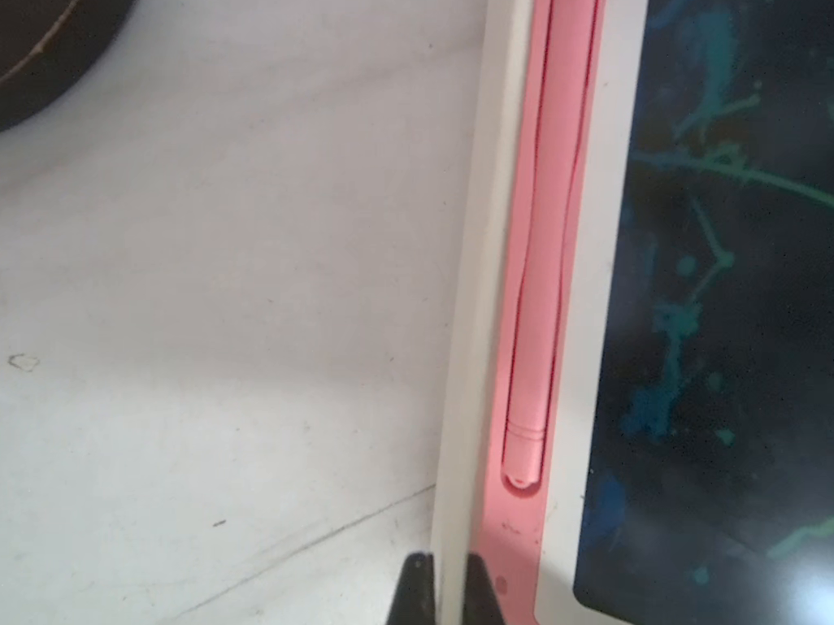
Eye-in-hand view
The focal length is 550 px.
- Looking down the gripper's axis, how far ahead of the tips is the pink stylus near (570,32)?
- 67 mm
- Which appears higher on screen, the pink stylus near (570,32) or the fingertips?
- the pink stylus near (570,32)
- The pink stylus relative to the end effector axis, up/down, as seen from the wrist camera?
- 77 mm up
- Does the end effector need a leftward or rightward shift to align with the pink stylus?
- right
